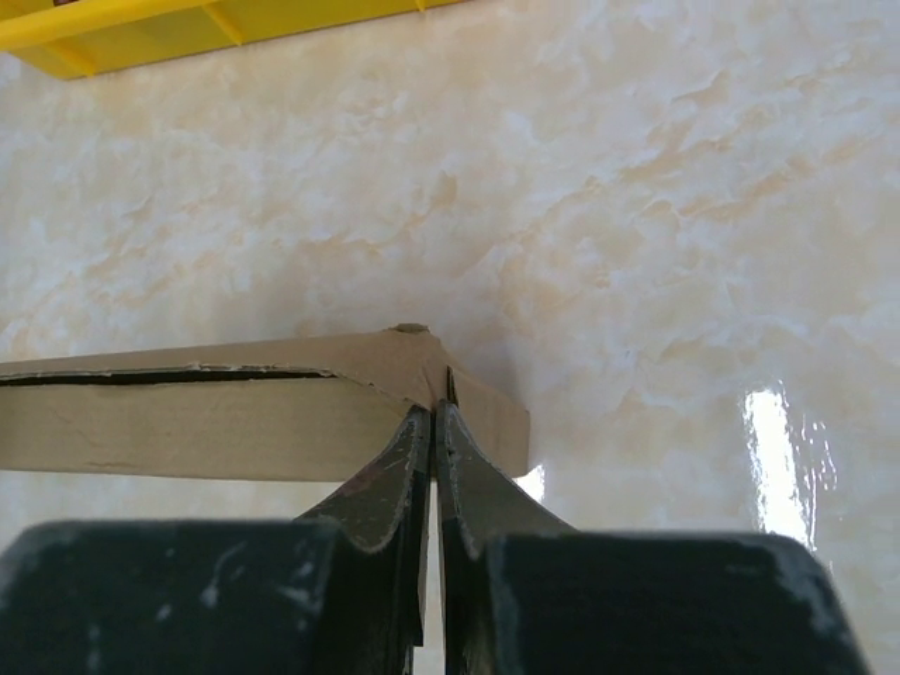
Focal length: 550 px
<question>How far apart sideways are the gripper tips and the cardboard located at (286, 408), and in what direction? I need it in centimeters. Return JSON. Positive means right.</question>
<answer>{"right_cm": -4.5}</answer>
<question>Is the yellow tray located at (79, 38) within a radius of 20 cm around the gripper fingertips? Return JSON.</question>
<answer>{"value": false}</answer>
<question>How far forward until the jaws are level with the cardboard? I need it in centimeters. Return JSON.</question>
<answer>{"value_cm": 1.0}</answer>
